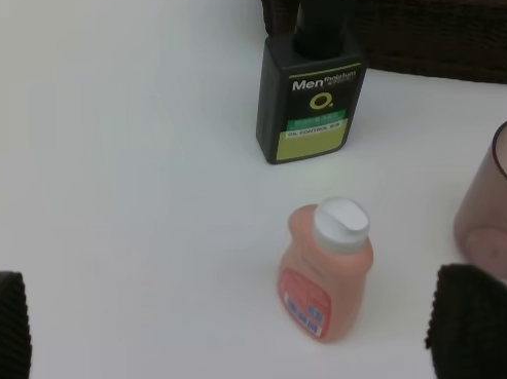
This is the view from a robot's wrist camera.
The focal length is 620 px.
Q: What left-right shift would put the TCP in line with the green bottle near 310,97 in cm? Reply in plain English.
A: For the fingers to line up with the green bottle near 310,97, the hand should shift 7.3 cm to the right.
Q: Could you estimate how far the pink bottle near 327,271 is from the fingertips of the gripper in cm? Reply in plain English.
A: Distance from the claw tips to the pink bottle near 327,271 is estimated at 26.8 cm.
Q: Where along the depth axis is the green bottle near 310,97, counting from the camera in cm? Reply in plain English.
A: The camera's distance to the green bottle near 310,97 comes out to 47.3 cm.
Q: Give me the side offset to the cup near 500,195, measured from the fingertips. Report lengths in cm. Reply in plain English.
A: The lateral shift required before the jaws line up with the cup near 500,195 is 18.2 cm to the right.
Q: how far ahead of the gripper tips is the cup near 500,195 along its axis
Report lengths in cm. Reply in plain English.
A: The approach-axis offset between the TCP and the cup near 500,195 is 25.2 cm.
